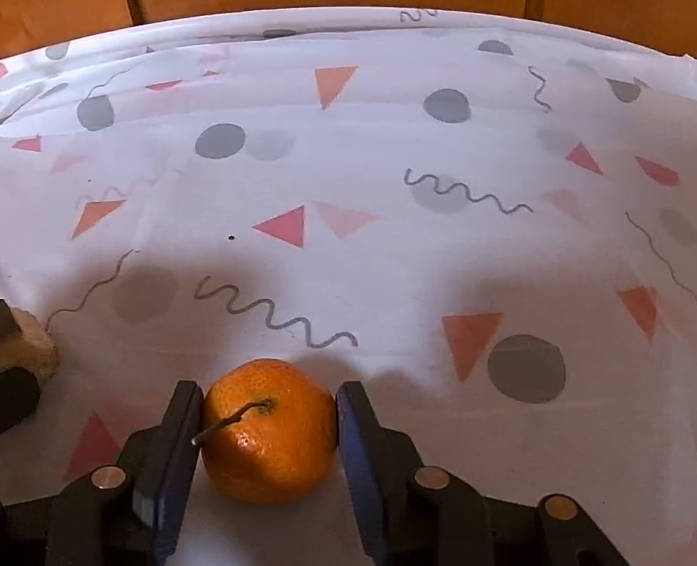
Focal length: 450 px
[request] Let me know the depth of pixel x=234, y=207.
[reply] around 21.1 centimeters
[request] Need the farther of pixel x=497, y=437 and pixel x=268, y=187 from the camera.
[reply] pixel x=268, y=187
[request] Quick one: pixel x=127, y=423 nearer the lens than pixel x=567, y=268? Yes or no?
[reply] yes
